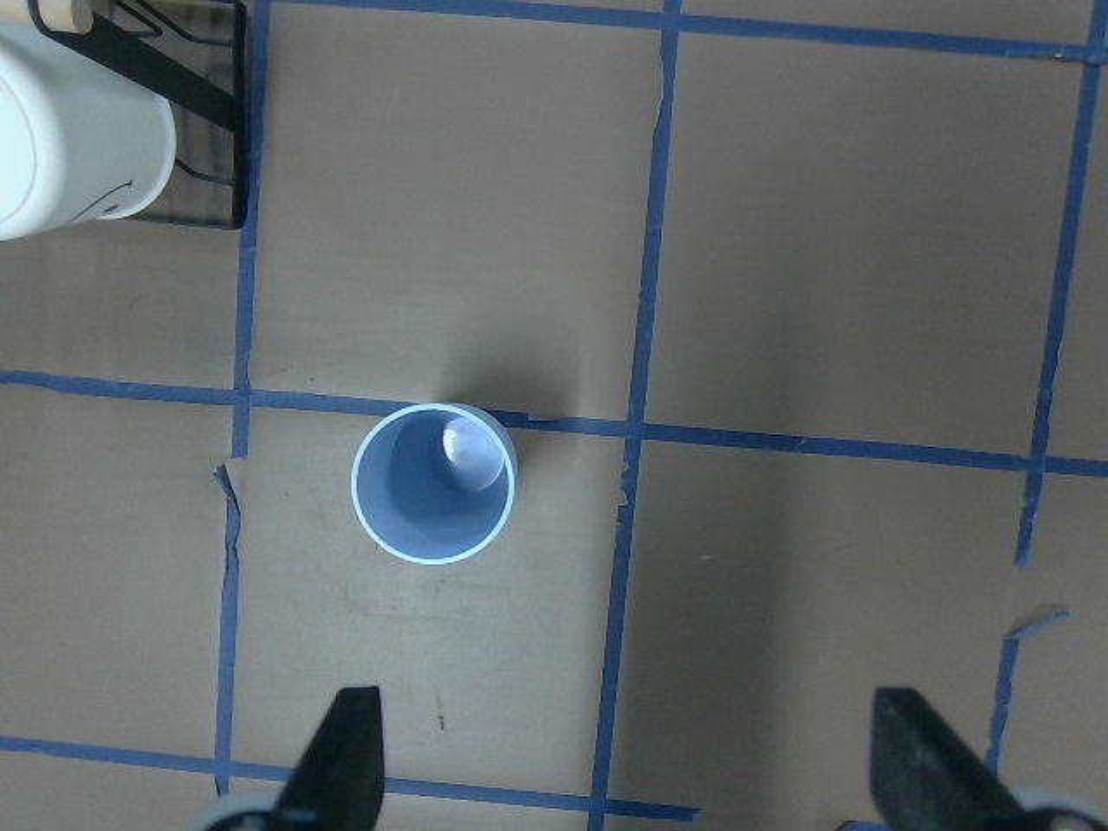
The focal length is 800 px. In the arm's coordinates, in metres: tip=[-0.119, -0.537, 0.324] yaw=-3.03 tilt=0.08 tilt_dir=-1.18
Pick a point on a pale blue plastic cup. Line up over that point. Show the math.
Pale blue plastic cup: pixel (431, 485)
Where the gripper would land: (596, 493)
Error right in the image: about -0.098 m
Error up in the image: about 0.008 m
Image right, in the arm's axes = (cos(yaw), sin(yaw)) = (cos(-3.03), sin(-3.03)) = (-0.994, -0.111)
Image up, in the arm's axes = (-sin(yaw), cos(yaw)) = (0.111, -0.994)
Move = error right * image right + error up * image up = -0.098 * (-0.994, -0.111) + 0.008 * (0.111, -0.994) = (0.098, 0.003) m
Goal = tip + move = (-0.119, -0.537) + (0.098, 0.003) = (-0.021, -0.534) m
Length of the move = sqrt(0.098^2 + 0.003^2) = 0.098 m
Lined up to begin with (within 0.02 m)? 0.098 >= 0.02, so no
